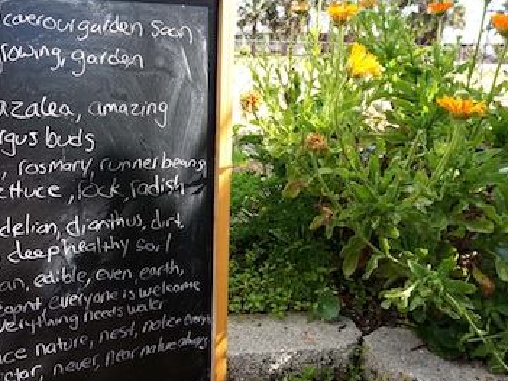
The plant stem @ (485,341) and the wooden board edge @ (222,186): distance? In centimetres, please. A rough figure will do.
42 centimetres.

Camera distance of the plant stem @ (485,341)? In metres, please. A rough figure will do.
1.11 metres.

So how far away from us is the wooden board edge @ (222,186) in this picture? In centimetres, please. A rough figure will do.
116 centimetres.

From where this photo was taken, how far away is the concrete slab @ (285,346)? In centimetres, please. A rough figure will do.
124 centimetres.

